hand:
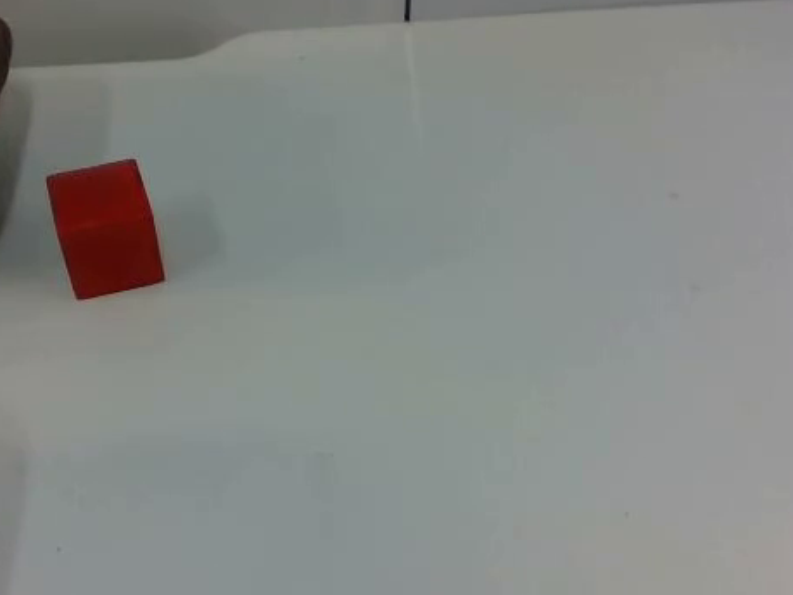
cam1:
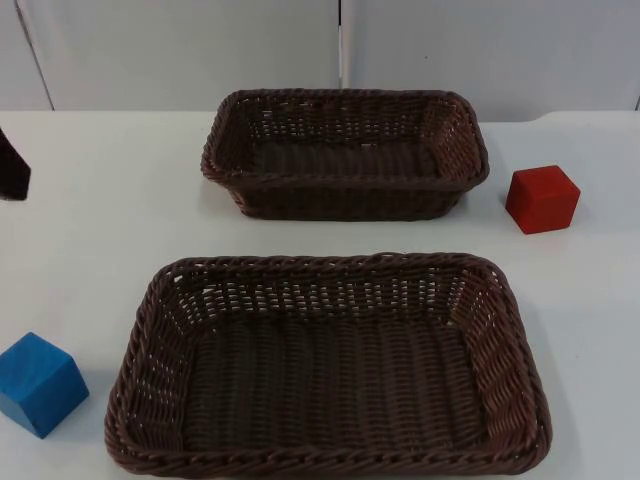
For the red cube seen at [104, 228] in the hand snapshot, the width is 49 mm.
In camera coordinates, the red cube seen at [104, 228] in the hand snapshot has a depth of 536 mm.
